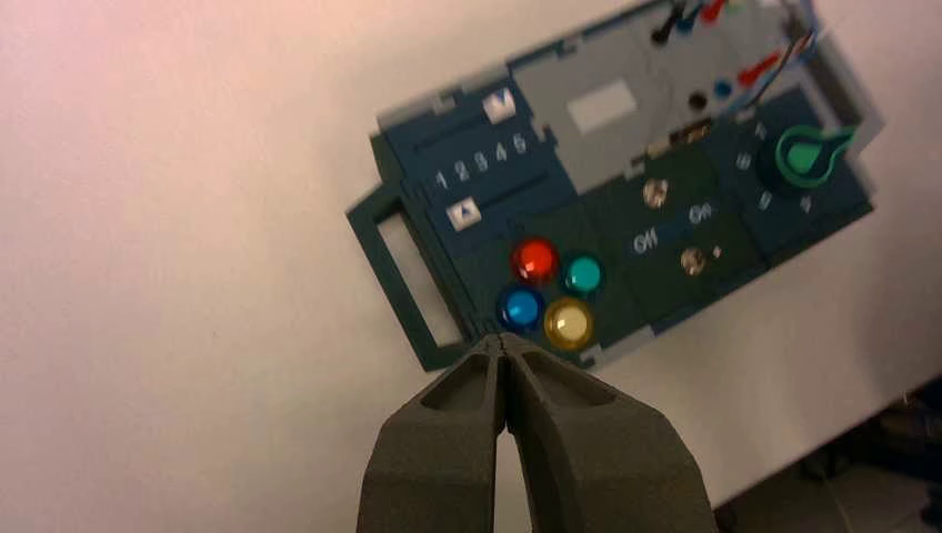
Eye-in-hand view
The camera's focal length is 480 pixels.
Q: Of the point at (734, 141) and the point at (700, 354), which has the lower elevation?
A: the point at (700, 354)
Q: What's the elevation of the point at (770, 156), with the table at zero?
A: roughly 10.1 centimeters
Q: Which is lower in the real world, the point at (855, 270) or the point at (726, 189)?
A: the point at (855, 270)
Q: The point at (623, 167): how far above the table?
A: roughly 8.6 centimeters
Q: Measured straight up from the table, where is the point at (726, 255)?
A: roughly 8.6 centimeters
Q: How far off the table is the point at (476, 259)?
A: roughly 8.7 centimeters
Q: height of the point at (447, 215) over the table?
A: roughly 8.6 centimeters
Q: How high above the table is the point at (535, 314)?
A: roughly 9.5 centimeters
